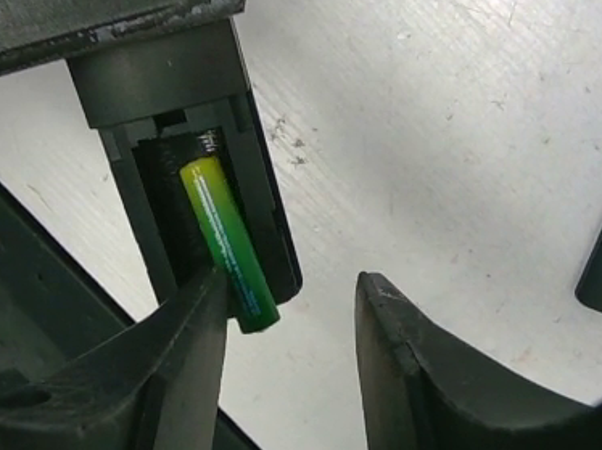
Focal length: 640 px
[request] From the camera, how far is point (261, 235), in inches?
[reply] Point (261, 235) sits about 6.1 in away.
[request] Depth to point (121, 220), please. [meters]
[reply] Its depth is about 0.299 m.
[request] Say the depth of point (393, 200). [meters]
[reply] Looks like 0.274 m.
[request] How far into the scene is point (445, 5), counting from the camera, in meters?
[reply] Its depth is about 0.250 m.
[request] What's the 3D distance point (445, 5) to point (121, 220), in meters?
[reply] The distance is about 0.173 m.
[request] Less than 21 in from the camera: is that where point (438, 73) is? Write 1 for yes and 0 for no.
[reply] 1
